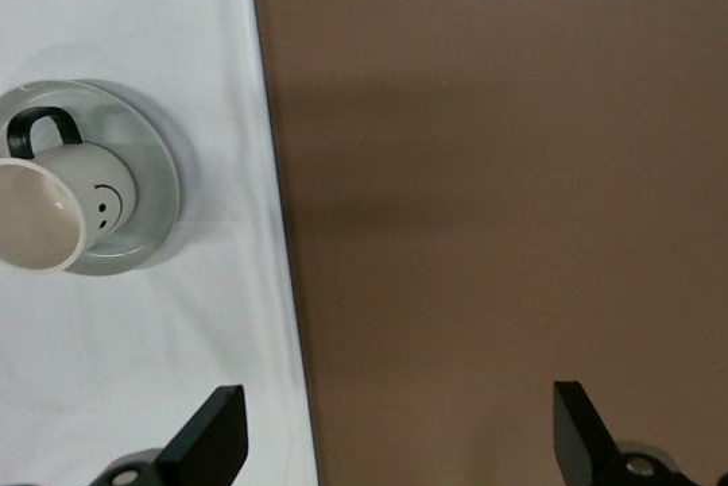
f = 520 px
The left-right offset of the gray plate at 109,122 with respect to the end effector is 10.9 inches left.
The lateral move that lines the hand up with the black handle at 22,122 is 12.2 inches left.
For the fingertips to be even with the black handle at 22,122, the arm must advance 10.0 inches.
